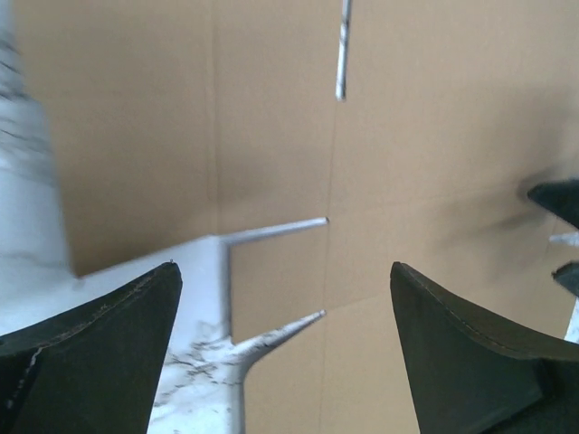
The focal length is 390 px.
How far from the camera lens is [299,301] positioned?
0.217m

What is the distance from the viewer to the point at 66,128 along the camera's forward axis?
137 mm

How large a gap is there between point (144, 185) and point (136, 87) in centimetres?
3.7

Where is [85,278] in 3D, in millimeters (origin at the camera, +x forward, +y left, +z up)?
(157, 80, -25)

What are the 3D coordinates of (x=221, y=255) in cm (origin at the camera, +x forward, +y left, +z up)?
(18.4, 3.2, -1.8)

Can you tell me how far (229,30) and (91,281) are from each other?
0.371 feet

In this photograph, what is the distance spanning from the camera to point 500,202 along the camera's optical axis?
0.289 meters

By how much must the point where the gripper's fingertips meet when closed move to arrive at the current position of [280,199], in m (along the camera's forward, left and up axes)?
(0.041, 0.002, 0.029)

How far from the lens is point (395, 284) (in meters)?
0.138

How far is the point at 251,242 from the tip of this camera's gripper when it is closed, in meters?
0.044

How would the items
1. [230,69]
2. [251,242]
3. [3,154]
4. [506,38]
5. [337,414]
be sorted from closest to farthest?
[3,154] < [230,69] < [251,242] < [506,38] < [337,414]

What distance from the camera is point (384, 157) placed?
0.215 meters

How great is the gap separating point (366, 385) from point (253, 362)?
10.5 cm

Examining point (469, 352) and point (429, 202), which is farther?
point (429, 202)

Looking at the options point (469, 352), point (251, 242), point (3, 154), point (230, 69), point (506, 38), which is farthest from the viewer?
point (506, 38)

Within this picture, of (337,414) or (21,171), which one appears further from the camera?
(337,414)

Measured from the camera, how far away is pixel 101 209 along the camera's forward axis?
15.1 cm

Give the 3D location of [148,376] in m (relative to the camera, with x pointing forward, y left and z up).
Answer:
(0.119, 0.043, -0.048)

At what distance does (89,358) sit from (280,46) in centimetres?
13.6

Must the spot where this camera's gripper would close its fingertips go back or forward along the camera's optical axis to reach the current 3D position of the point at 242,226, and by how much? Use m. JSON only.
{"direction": "forward", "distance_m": 0.035}

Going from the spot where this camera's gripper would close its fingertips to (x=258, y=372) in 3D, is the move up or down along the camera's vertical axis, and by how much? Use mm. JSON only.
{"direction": "down", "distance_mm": 66}

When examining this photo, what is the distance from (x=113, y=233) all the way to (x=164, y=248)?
0.021 metres

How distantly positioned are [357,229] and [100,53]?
0.148 m

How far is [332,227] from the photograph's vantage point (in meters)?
0.212

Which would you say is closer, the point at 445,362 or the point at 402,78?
the point at 445,362

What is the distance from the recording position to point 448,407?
91 mm

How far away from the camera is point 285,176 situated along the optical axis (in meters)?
0.187
